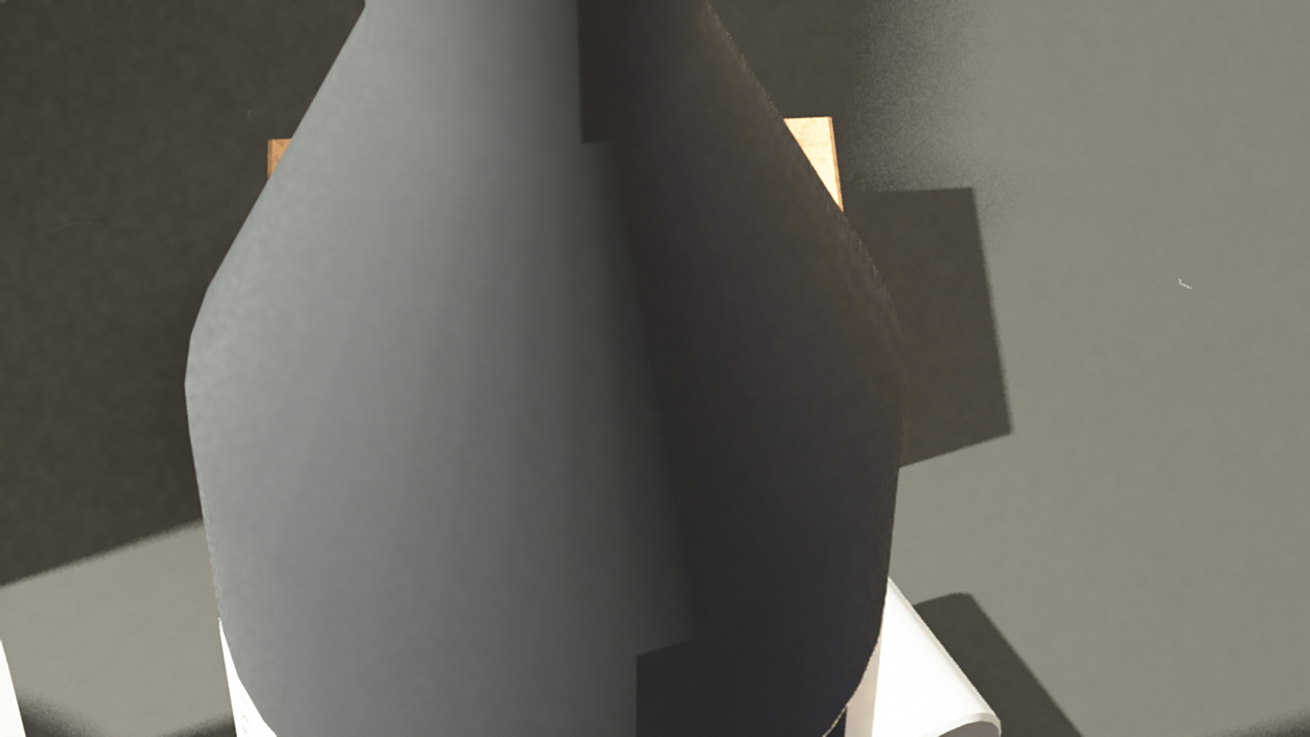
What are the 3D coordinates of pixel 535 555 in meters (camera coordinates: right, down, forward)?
(-0.012, 0.018, 0.333)

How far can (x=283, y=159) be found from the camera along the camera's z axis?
1.132 ft

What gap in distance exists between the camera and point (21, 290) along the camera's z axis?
611 millimetres

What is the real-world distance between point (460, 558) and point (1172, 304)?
30.0 cm

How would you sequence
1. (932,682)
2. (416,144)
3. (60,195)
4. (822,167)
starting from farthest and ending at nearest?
(60,195) > (822,167) > (932,682) > (416,144)

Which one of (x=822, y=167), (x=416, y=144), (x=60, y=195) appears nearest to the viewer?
(x=416, y=144)

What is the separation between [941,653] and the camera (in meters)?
0.537

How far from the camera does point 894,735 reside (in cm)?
52.4

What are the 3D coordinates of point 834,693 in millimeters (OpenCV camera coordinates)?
(19, 35, 371)

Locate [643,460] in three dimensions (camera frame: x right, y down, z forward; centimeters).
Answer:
(-0.1, 0.9, 33.0)

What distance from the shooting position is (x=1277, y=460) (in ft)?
1.933

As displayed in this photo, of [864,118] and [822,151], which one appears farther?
[864,118]

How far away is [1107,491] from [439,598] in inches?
10.52

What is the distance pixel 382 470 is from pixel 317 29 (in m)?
0.331

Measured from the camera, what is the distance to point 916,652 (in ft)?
1.751

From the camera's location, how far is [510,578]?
33.4 centimetres

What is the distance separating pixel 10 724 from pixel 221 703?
0.391 feet

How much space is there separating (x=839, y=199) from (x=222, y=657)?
12.9 centimetres

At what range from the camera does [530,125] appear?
0.310m

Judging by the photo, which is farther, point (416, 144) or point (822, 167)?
point (822, 167)

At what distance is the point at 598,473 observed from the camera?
0.329 m

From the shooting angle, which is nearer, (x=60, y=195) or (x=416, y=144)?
(x=416, y=144)

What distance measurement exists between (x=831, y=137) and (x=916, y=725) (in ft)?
0.383
